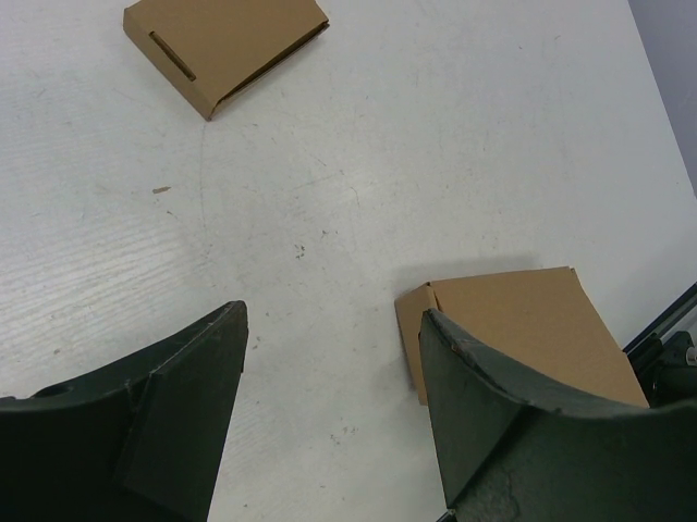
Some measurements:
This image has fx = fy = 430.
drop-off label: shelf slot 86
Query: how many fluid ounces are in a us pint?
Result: there are 16 us fluid ounces in a us pint.
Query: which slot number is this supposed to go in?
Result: it should go in shelf slot 86.
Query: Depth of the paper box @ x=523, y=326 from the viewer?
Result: The paper box @ x=523, y=326 sits about 36.1 cm away.
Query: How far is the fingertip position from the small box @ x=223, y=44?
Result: Around 25.2 cm to the small box @ x=223, y=44.
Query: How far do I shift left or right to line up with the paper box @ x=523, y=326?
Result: 15.3 cm to the right or so.
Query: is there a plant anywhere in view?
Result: no, there isn't.
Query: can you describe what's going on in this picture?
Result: a dark gripper is reaching over a pale, scuffed surface with some small marks and specks on it. there's a brown cardboard box near the top left and another at the lower right, partly hidden behind one of the fingers.
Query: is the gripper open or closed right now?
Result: it's open.
